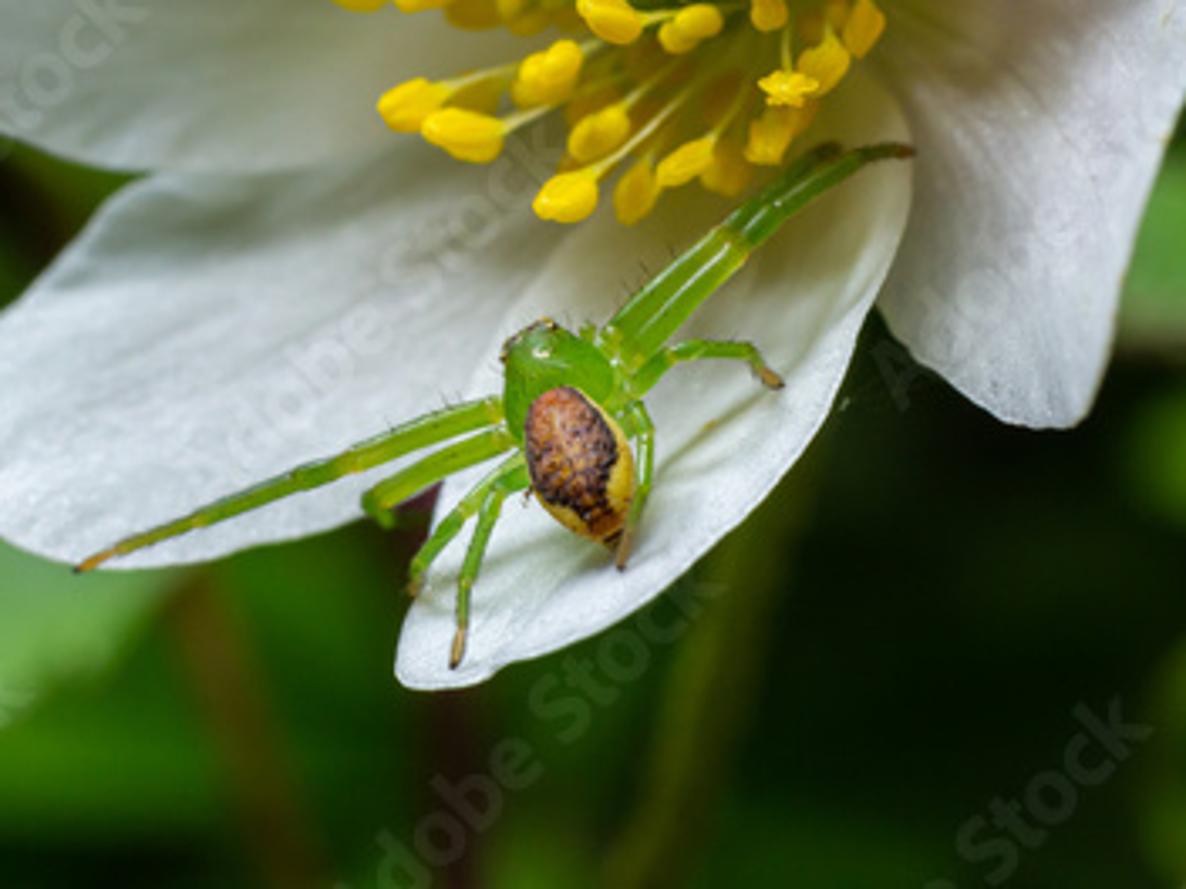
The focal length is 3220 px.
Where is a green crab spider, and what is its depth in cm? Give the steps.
Location: (554, 409)
Edge pixels: (75, 570), (911, 153)
Span in the image = √((911 - 75)² + (570 - 153)²) = 934 px
Physical span ≈ 1.8 cm
Depth = focal length · physical span / span in the image = 3220 · 1.8 / 934 = 6.2 cm
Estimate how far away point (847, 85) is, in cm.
6.5
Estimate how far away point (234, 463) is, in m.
0.07
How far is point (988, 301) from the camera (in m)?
0.06
